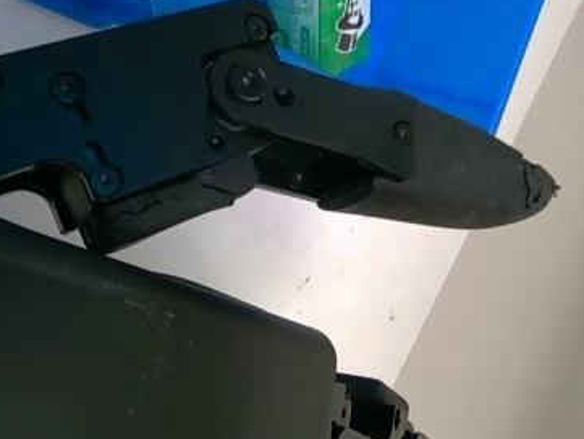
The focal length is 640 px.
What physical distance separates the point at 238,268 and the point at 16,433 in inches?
9.73

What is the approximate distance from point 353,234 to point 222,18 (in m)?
0.319

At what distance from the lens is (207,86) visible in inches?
3.23

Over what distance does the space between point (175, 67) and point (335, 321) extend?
359 mm

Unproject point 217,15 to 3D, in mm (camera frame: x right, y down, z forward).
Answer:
(-10, -27, 83)

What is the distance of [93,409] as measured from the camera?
0.065 metres

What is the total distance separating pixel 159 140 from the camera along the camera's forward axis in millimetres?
79

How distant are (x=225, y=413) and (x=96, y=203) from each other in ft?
0.097

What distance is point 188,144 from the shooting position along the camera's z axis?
0.081m

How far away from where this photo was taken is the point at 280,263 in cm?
33.7

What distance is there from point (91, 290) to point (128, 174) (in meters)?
0.017

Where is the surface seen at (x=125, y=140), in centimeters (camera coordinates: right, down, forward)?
(-2.0, -1.0, 7.6)

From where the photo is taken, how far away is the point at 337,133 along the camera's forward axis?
3.57 inches

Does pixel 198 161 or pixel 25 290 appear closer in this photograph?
pixel 25 290

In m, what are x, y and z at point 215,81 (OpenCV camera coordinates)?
(-0.010, -0.018, 0.081)

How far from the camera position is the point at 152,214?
0.264 ft

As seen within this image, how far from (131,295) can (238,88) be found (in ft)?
0.100

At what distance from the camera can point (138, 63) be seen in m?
0.077

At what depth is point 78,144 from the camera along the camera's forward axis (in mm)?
73
